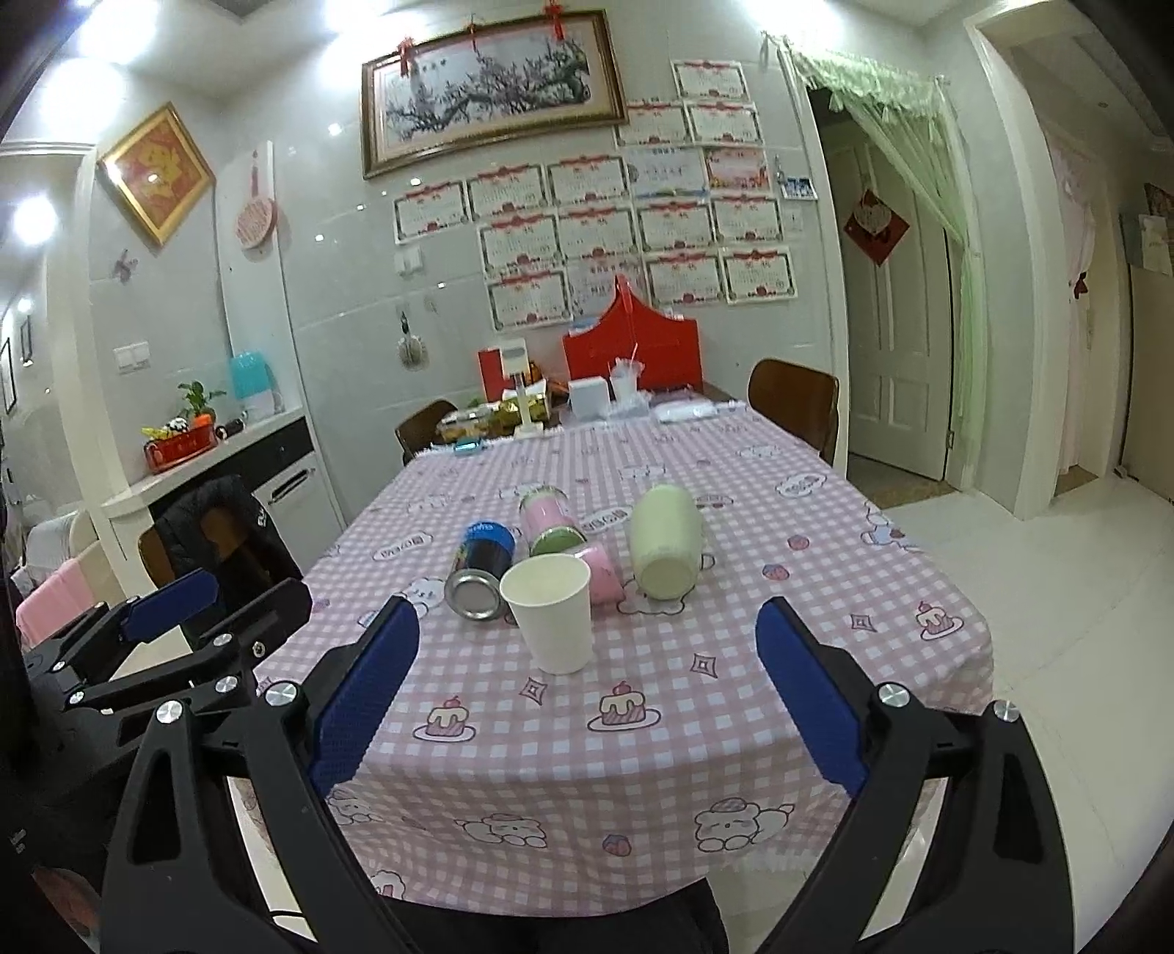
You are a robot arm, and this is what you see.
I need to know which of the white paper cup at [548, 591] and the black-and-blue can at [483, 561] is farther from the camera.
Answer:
The black-and-blue can sits farther back.
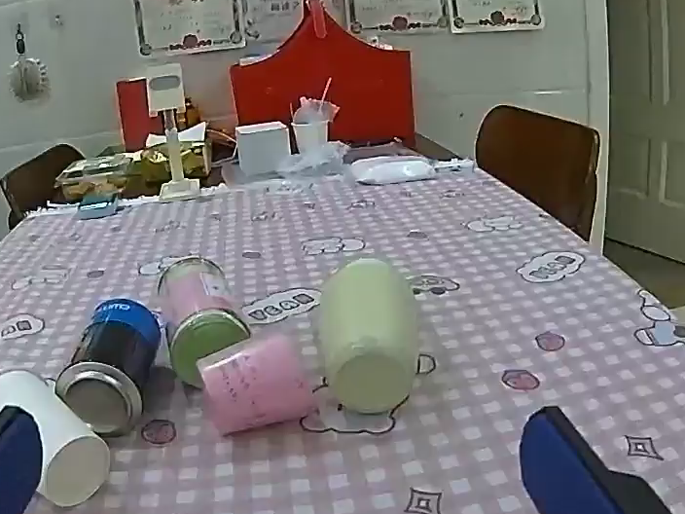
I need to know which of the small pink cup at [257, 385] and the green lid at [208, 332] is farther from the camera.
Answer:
The green lid sits farther back.
